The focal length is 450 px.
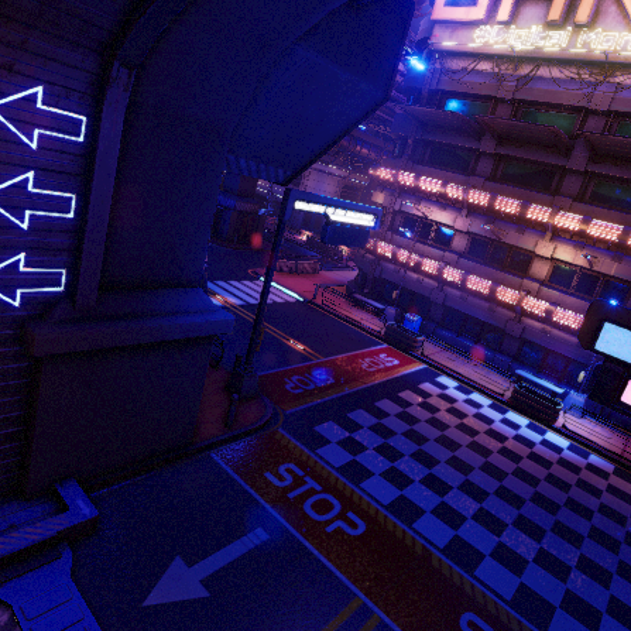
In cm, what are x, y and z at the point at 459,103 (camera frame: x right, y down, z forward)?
(895, -1315, 2657)

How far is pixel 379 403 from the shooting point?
1851 cm

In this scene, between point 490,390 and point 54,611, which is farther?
point 490,390

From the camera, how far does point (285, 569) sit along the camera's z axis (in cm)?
1014

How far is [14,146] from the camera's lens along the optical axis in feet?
25.2

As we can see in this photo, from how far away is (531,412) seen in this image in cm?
2076

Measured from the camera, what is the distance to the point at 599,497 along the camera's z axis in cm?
1571

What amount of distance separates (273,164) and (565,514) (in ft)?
48.5

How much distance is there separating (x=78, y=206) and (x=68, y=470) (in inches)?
226

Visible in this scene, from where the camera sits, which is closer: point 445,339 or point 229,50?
point 229,50

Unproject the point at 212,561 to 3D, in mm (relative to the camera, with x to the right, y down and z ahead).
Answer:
(-2095, 5079, 9956)

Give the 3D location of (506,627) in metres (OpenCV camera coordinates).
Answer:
(4.19, 6.76, 9.95)

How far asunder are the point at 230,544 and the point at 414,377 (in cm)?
1346

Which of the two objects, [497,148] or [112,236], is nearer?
[112,236]

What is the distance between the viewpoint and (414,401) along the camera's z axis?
63.8 ft

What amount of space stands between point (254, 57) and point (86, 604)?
35.1 ft

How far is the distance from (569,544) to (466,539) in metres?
3.48

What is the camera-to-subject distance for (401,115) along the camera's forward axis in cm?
2877

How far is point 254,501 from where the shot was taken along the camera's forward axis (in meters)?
11.8

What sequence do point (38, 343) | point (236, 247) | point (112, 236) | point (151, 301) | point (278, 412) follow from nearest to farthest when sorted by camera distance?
point (38, 343) → point (112, 236) → point (151, 301) → point (278, 412) → point (236, 247)

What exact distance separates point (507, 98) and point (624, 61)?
229 inches

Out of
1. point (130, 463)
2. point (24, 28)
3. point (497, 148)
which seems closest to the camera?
point (24, 28)

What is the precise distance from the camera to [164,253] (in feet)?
34.3
